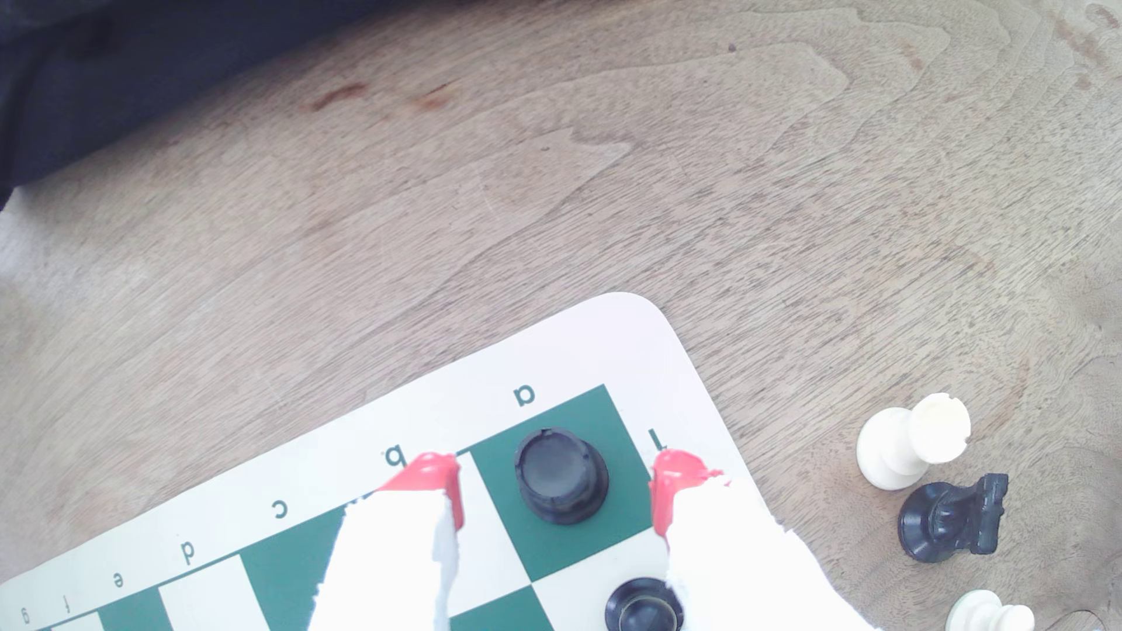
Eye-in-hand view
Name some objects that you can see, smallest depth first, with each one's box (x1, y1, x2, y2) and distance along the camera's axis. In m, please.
1. black chess pawn: [515, 428, 609, 525], 0.143 m
2. black chess pawn: [898, 473, 1008, 563], 0.148 m
3. white chess pawn: [856, 393, 971, 490], 0.157 m
4. green white chessboard: [0, 293, 750, 631], 0.171 m

